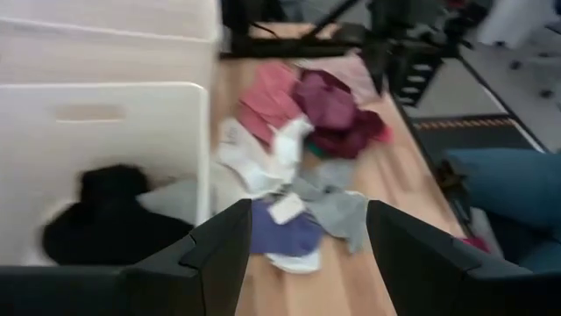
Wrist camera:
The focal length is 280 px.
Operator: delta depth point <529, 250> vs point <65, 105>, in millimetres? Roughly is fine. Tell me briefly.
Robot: Relative to the camera, point <529, 250> is deeper than point <65, 105> by 459 millimeters.
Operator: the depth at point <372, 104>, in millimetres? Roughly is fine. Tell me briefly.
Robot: Point <372, 104> has a depth from the camera of 652 millimeters.
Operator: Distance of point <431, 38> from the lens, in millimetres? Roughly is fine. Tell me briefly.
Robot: Point <431, 38> lies at roughly 752 millimeters from the camera.
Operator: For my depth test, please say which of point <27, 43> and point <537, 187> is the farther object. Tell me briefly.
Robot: Comparing point <537, 187> and point <27, 43>, the more distant object is point <537, 187>.
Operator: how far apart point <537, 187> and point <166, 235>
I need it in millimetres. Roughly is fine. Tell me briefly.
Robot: The distance of point <537, 187> from point <166, 235> is about 954 millimeters.
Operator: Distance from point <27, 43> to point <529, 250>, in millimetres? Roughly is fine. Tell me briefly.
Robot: Taking depth into account, point <529, 250> and point <27, 43> are 1176 millimeters apart.
